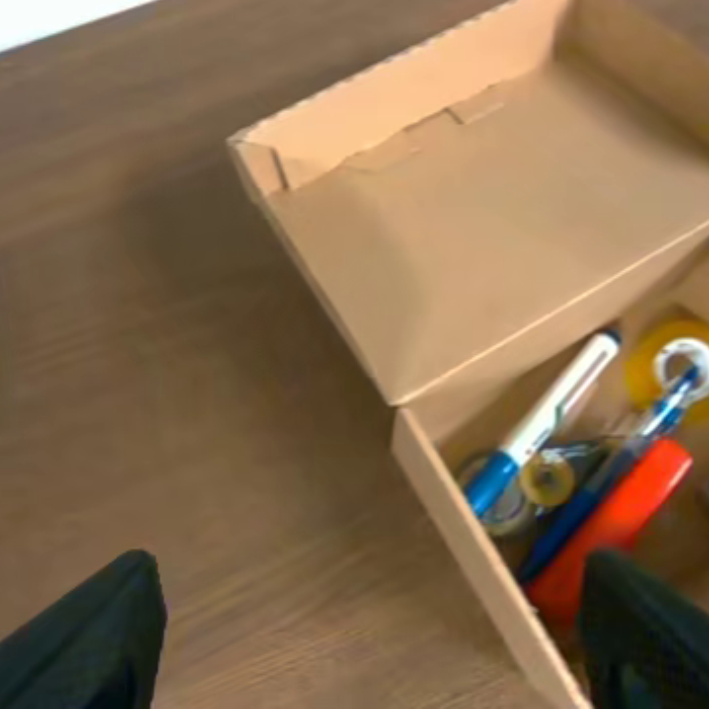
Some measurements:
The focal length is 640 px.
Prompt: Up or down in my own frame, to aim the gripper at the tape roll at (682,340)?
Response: down

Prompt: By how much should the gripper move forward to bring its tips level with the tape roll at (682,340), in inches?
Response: 9.7 inches

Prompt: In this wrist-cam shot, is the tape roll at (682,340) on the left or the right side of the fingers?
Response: right

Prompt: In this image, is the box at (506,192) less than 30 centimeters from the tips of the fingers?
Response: yep

